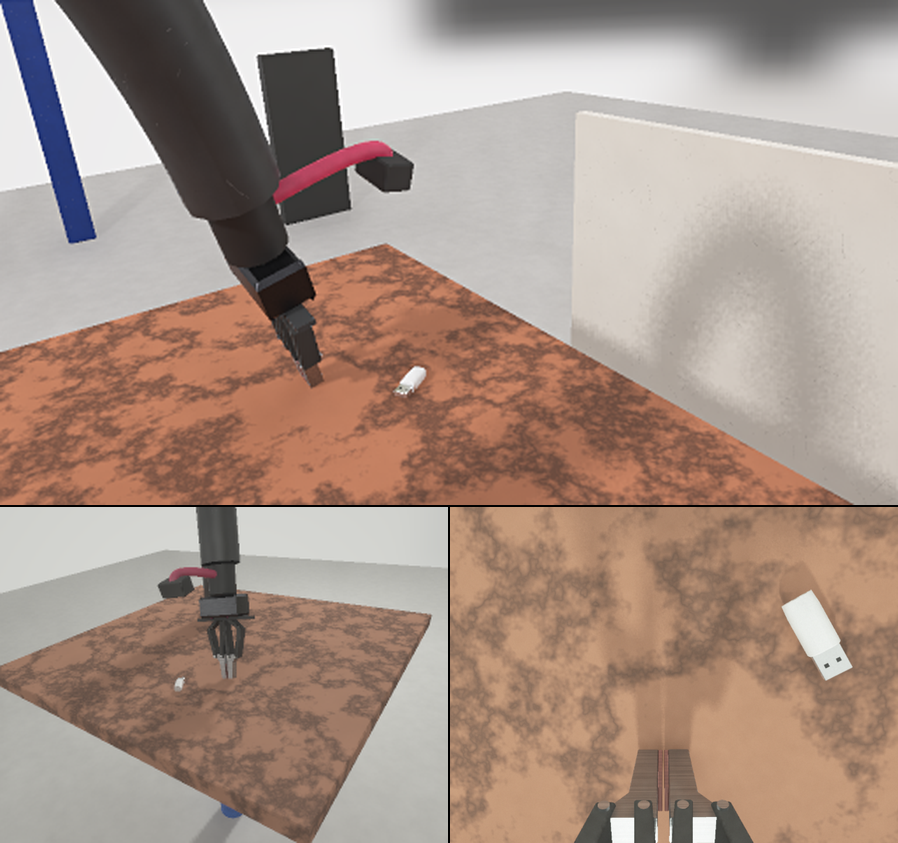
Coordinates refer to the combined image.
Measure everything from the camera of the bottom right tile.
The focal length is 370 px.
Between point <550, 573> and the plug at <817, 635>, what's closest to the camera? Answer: The plug at <817, 635>
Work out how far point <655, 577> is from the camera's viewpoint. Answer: Approx. 169 mm
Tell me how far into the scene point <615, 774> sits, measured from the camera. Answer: Approx. 188 mm
